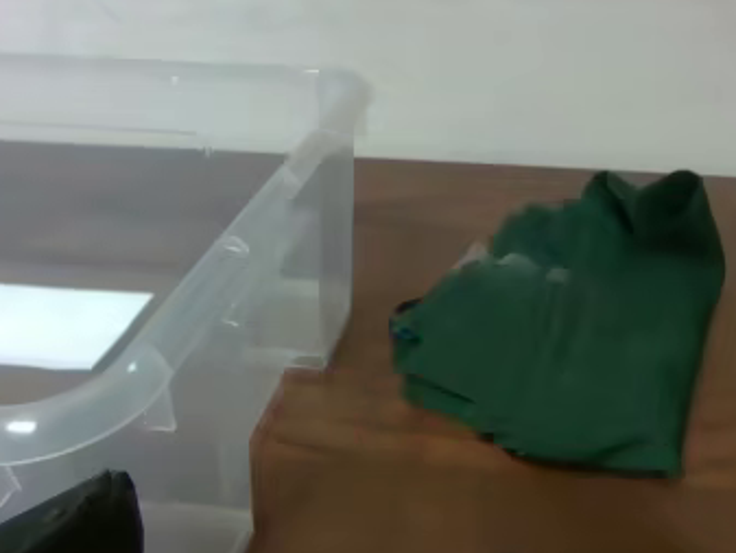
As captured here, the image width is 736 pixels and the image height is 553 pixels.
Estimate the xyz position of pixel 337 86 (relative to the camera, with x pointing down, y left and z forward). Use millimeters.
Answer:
(-98, 14, 372)

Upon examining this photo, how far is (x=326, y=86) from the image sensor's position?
0.374 meters

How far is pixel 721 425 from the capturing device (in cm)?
32.3

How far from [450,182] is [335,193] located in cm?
24.7

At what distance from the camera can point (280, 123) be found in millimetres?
395

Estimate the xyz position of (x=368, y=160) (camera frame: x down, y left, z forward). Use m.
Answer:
(-0.102, -0.002, 0.632)

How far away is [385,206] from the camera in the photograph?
21.74 inches

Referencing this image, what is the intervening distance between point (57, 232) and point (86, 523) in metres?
0.421

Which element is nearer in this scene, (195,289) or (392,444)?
(195,289)

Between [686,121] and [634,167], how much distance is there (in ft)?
0.190

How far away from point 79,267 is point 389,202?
21.8 centimetres

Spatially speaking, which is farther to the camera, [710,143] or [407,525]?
[710,143]

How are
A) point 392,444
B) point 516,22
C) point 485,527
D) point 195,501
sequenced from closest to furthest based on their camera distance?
1. point 195,501
2. point 485,527
3. point 392,444
4. point 516,22

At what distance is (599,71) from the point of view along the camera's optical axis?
0.556 metres

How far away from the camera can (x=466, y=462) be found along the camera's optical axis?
0.323 metres

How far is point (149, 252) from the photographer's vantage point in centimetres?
46.6

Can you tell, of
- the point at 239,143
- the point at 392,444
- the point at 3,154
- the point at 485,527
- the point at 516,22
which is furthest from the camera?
the point at 516,22

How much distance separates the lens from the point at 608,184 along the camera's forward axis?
38.4 centimetres

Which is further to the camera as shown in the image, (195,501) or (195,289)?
(195,501)

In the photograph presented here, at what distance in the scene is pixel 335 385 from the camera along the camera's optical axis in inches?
14.85

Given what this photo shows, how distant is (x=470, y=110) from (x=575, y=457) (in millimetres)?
376

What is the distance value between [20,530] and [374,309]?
356 mm

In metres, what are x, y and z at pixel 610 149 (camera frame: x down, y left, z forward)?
(-0.109, -0.209, 0.586)
